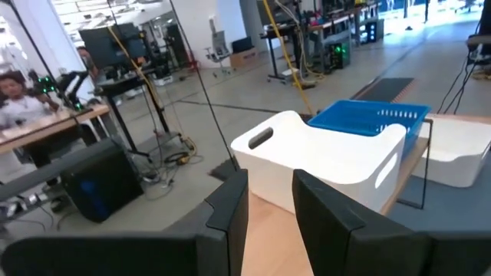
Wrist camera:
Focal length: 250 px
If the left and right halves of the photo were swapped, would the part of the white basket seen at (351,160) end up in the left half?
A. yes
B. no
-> A
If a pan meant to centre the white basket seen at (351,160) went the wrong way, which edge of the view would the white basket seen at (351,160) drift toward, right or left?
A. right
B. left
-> A
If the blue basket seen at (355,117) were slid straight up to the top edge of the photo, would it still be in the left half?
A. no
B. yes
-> A
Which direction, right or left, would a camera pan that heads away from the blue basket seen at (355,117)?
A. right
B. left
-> B
